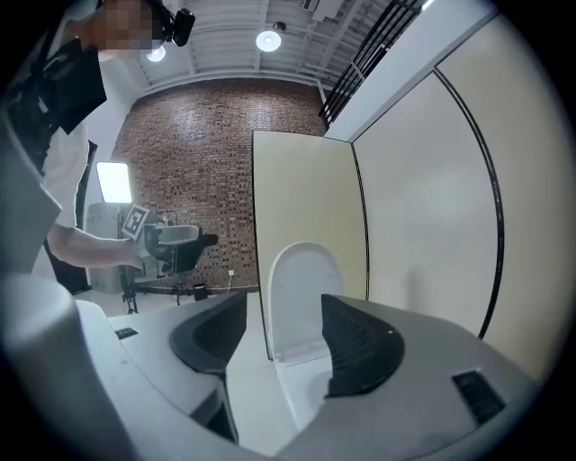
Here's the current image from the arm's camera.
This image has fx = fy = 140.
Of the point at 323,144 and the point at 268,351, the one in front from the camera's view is the point at 268,351.
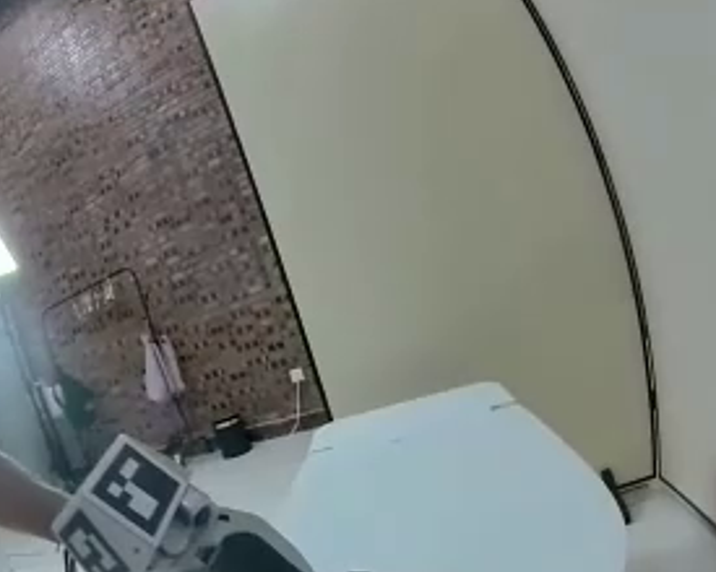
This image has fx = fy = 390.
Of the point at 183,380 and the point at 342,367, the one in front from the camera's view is the point at 342,367.
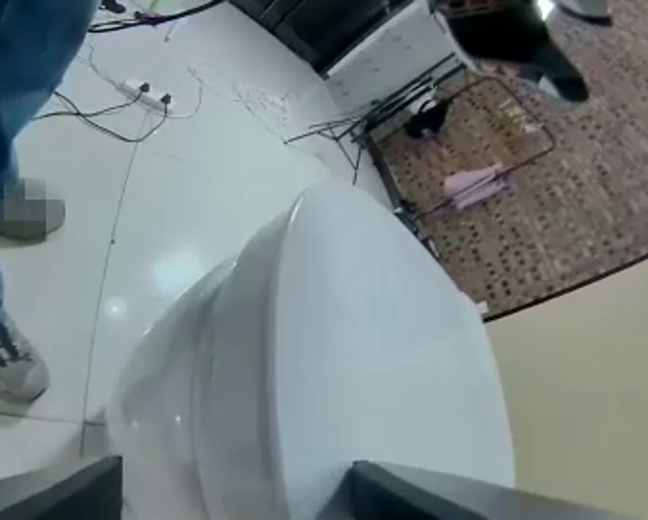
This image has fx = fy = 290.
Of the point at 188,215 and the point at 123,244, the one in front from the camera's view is the point at 123,244.
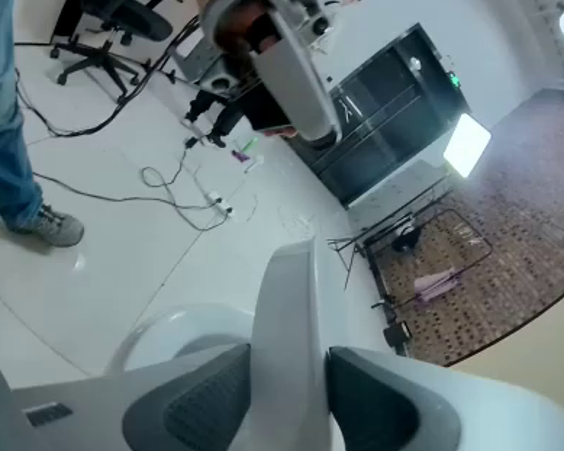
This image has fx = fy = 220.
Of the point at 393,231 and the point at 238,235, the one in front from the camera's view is the point at 238,235.
